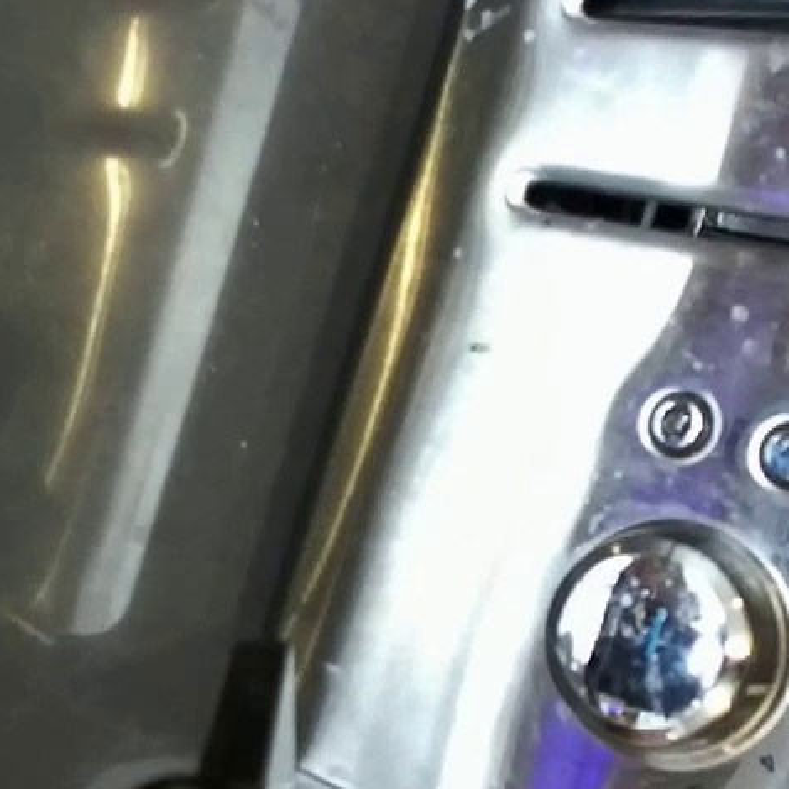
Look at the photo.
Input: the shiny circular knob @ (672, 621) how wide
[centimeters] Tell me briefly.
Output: Width-wise, the shiny circular knob @ (672, 621) comes in at 4.0 cm.
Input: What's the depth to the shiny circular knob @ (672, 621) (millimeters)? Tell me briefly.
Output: The estimated depth of the shiny circular knob @ (672, 621) from the camera is 199 mm.
